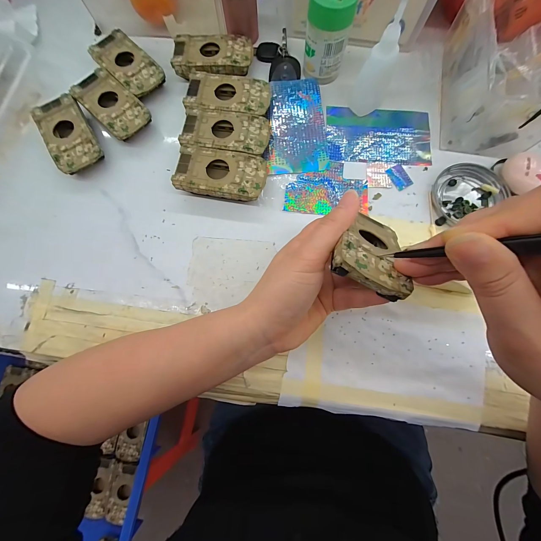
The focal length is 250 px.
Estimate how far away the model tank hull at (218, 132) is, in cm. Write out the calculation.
Edges: (183, 125), (270, 137)
Real span ≈ 10.1 cm
Span in the image = √((270 − 183)² + (137 − 125)²) = 88 px
Distance = focal length × real span ÷ span in the image = 250 × 10.1 ÷ 88 = 28.7 cm
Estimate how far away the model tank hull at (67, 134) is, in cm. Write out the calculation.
Edges: (50, 101), (84, 168)
Real span ≈ 9.0 cm
Span in the image = √((84 − 50)² + (168 − 101)²) = 75 px
Distance = focal length × real span ÷ span in the image = 250 × 9.0 ÷ 75 = 30.0 cm
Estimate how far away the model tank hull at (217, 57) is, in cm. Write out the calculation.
Edges: (171, 57), (253, 57)
Real span ≈ 10.2 cm
Span in the image = 253 − 171 = 82 px
Distance = focal length × real span ÷ span in the image = 250 × 10.2 ÷ 82 = 31.1 cm
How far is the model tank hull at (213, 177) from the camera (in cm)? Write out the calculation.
Edges: (176, 166), (265, 182)
Real span ≈ 10.1 cm
Span in the image = √((265 − 176)² + (182 − 166)²) = 90 px
Distance = focal length × real span ÷ span in the image = 250 × 10.1 ÷ 90 = 28.1 cm
